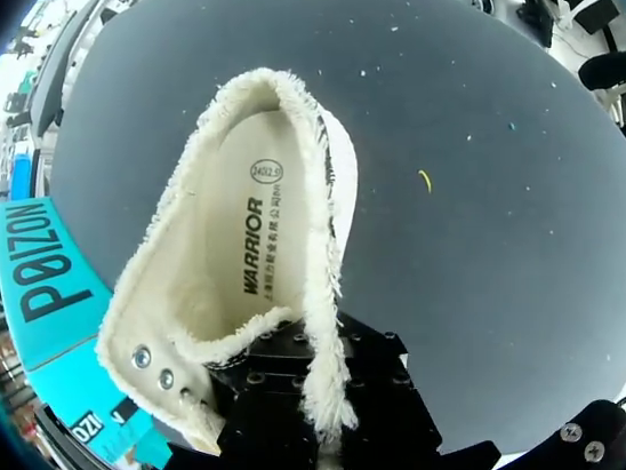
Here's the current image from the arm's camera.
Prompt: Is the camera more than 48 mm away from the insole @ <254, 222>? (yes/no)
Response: yes

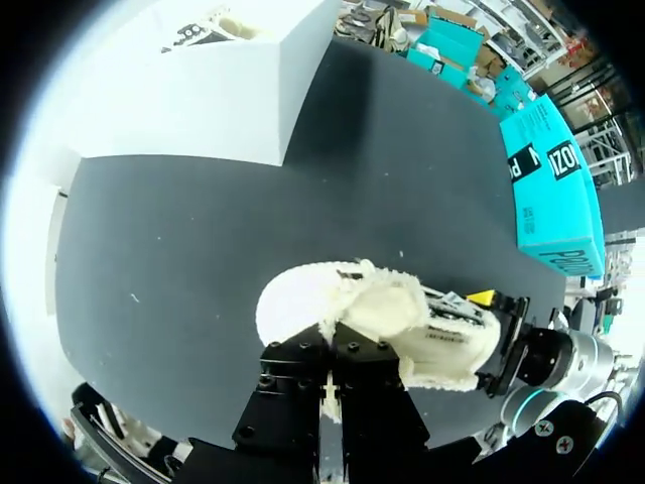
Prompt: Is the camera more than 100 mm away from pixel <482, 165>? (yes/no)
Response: yes

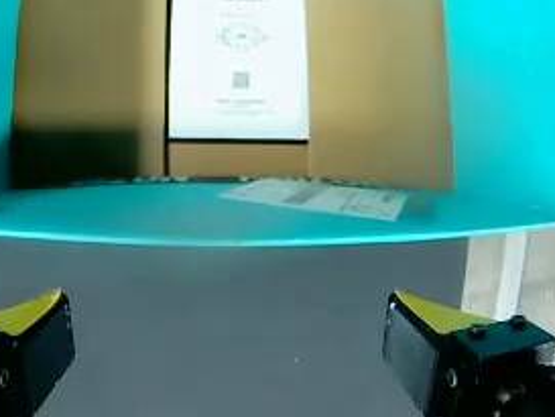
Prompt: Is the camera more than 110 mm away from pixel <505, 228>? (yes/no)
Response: yes

